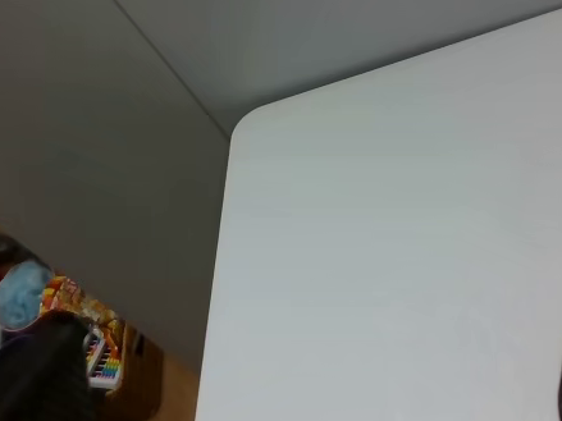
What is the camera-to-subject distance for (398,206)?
55.1cm

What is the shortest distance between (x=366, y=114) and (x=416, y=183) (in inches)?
3.91

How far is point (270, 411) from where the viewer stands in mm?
492

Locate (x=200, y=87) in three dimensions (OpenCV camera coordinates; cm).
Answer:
(-7.5, -11.4, 71.9)

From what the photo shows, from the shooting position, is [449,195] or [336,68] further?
[336,68]

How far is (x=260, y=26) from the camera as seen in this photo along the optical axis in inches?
26.12

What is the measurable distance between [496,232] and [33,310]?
65.70 inches

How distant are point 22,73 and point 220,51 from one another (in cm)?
17.8

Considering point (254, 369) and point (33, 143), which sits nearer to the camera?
point (254, 369)

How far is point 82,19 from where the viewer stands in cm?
65.5

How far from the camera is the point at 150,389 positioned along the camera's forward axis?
1.708 m

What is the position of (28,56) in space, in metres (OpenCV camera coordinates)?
(-0.221, -0.135, 0.685)

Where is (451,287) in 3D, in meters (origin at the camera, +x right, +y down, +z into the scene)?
(0.106, 0.048, 0.486)

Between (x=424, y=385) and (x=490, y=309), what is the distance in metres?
0.060

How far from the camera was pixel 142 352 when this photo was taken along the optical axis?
1.754 meters

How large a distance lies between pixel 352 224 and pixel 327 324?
0.271 ft

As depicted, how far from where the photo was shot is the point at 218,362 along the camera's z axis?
0.538m

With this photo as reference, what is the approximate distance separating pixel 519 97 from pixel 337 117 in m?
0.151

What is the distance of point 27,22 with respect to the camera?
65.4cm

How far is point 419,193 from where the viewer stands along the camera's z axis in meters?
0.548
